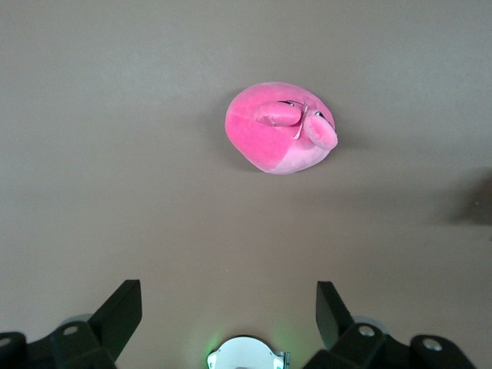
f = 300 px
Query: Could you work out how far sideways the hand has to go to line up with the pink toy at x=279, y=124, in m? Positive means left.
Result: -0.053
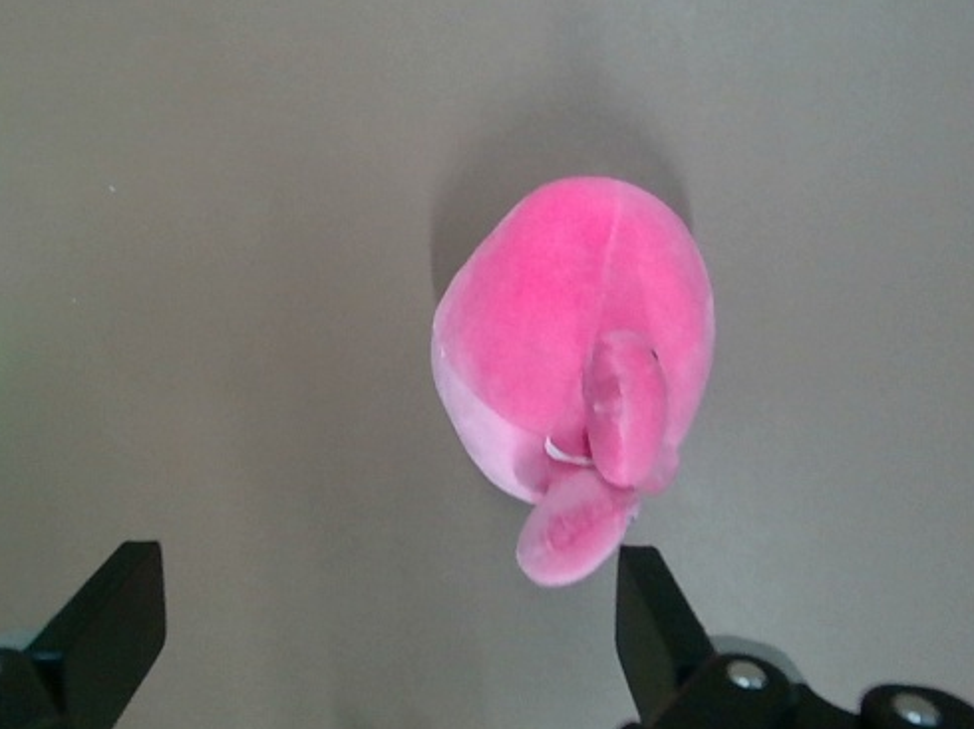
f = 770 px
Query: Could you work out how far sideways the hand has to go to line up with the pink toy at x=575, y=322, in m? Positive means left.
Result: -0.073
